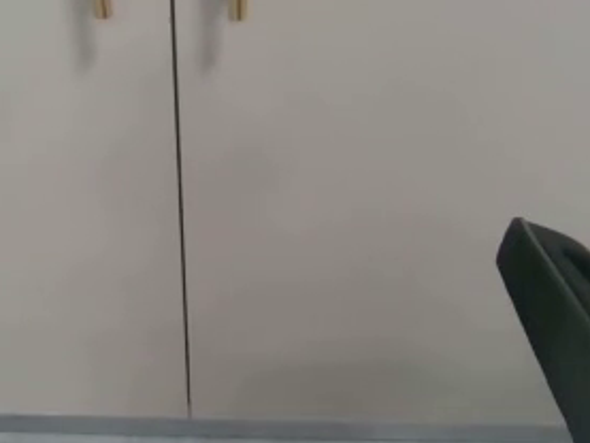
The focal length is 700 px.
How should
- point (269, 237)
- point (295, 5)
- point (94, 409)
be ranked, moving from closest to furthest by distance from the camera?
point (295, 5), point (269, 237), point (94, 409)

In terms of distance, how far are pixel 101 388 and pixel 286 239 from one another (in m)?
0.23

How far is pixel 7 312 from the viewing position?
1.750ft

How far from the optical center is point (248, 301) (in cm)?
54.1

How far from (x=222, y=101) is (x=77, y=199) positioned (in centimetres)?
12.4

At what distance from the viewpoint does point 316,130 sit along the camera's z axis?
0.45 meters

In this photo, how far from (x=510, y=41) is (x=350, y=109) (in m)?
0.10

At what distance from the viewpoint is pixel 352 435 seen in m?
0.74

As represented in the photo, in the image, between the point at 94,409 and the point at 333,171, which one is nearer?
the point at 333,171

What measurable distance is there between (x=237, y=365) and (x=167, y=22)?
30.2 centimetres

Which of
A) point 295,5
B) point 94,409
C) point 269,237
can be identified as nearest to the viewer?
point 295,5

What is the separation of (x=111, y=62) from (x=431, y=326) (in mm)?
326

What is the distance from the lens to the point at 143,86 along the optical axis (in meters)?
0.42

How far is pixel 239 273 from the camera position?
0.52m

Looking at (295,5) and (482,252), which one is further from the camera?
(482,252)

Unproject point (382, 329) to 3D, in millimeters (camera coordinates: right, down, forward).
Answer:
(68, 87, 574)

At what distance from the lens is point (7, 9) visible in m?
0.39

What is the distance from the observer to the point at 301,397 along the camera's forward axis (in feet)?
2.04

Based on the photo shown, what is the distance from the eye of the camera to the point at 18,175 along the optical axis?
1.492ft

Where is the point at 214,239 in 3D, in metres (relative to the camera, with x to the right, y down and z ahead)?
(-0.059, 0.013, 0.499)

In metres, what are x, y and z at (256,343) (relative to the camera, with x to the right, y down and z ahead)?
(-0.033, 0.101, 0.572)

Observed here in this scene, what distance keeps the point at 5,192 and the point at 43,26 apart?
0.414 feet

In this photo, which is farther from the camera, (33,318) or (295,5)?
(33,318)
